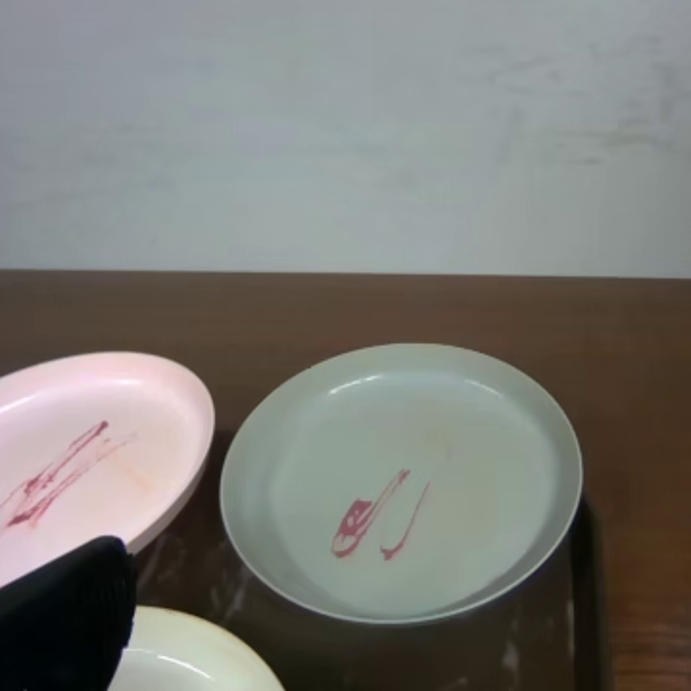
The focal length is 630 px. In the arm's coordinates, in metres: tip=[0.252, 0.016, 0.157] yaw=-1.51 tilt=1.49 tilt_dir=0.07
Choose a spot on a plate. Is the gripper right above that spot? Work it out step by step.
Plate: at (402, 478)
Spot straight below the gripper: below the picture
Gap right in the picture ≈ -0.021 m
Gap up in the picture ≈ 0.205 m
Picture right, in the arm's axes = (cos(yaw), sin(yaw)) = (cos(-1.51), sin(-1.51)) = (0.061, -0.998)
Picture up, in the arm's axes = (-sin(yaw), cos(yaw)) = (0.998, 0.061)
Move = gap right * picture right + gap up * picture up = -0.021 * (0.061, -0.998) + 0.205 * (0.998, 0.061) = (0.203, 0.033) m
New position = tip + move = (0.252, 0.016) + (0.203, 0.033) = (0.455, 0.049) m
Length of the move = sqrt(0.203^2 + 0.033^2) = 0.206 m
Lined up (within 0.02 m)? 0.206 >= 0.02, so no
